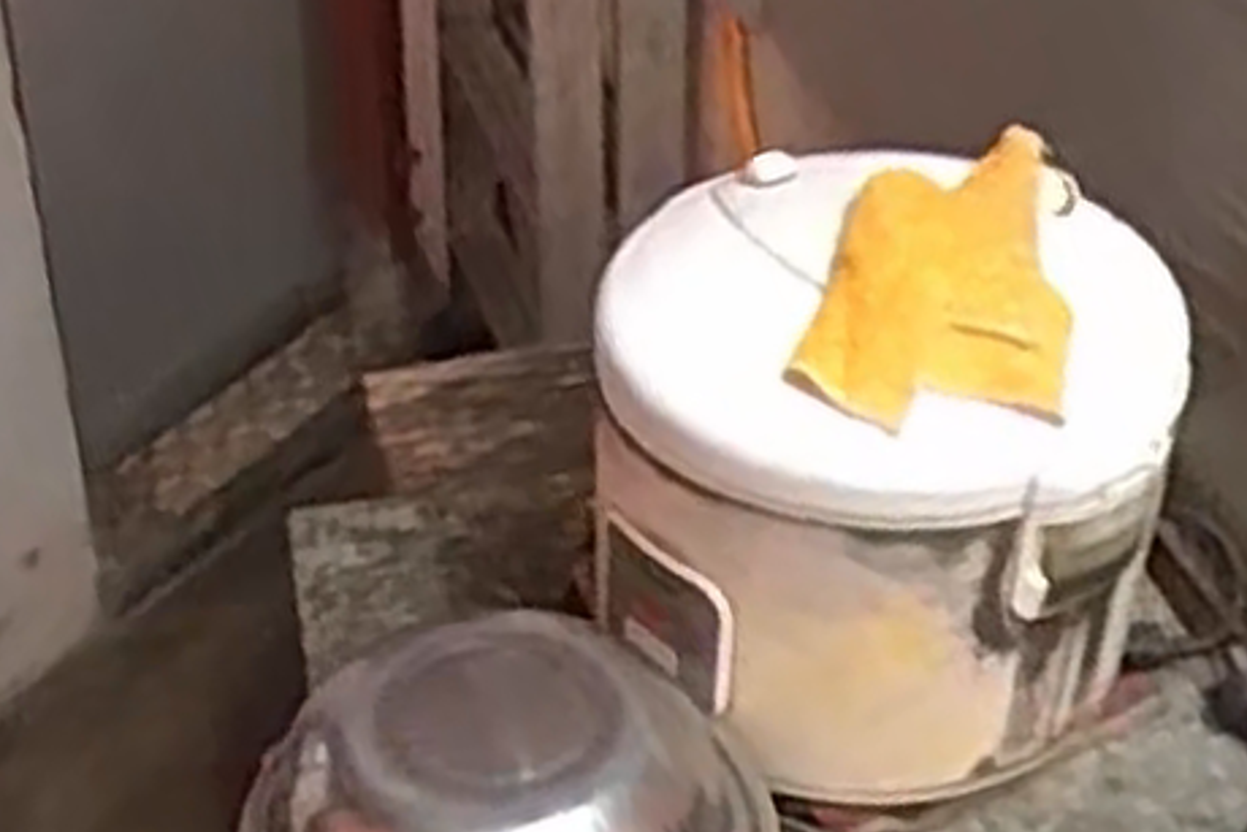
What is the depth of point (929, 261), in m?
0.815
